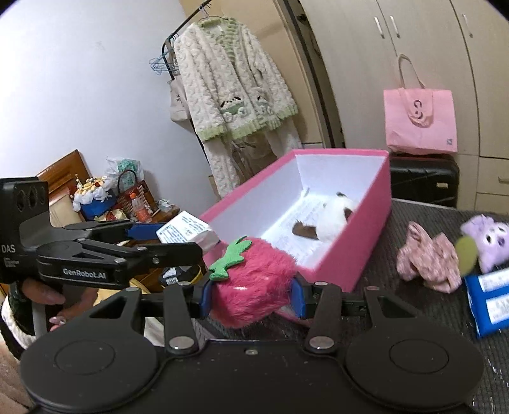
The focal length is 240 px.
Query: Exceeds 7 centimeters in width: the fuzzy strawberry plush?
Result: nope
Query: How far is the fuzzy strawberry plush from where the picture was taken (centimeters)? No need to be exact.
Result: 12
Query: How far is the pink patterned cloth from where the picture was taken (centimeters)? No need to be exact.
Result: 21
Query: what is distance of the hanging fleece robe to the camera
I need it in centimeters. No need to be exact.
Result: 95
